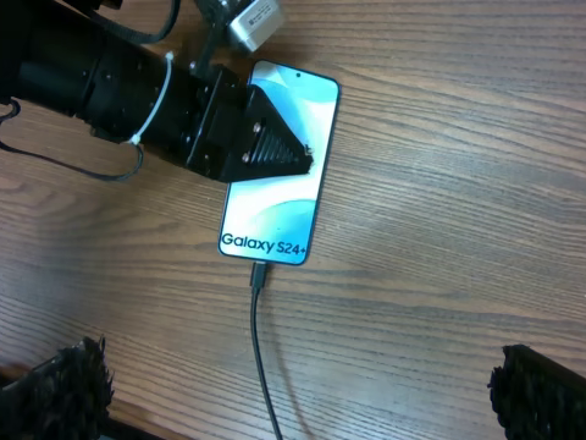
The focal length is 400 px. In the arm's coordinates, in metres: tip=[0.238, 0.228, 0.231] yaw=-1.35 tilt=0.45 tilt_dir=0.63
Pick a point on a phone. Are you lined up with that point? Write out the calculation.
Phone: at (270, 212)
Spot straight below the gripper: (366, 255)
Gap right in the picture ≈ -0.080 m
Gap up in the picture ≈ 0.035 m
Picture right, in the arm's axes = (cos(yaw), sin(yaw)) = (cos(-1.35), sin(-1.35)) = (0.219, -0.976)
Picture up, in the arm's axes = (-sin(yaw), cos(yaw)) = (0.976, 0.219)
Move = gap right × picture right + gap up × picture up = -0.080 × (0.219, -0.976) + 0.035 × (0.976, 0.219) = (0.017, 0.086) m
New position = tip + move = (0.238, 0.228) + (0.017, 0.086) = (0.255, 0.314) m
Length of the move = √(0.017² + 0.086²) = 0.088 m
Lined up (within 0.02 m)? 0.088 ≥ 0.02, so no
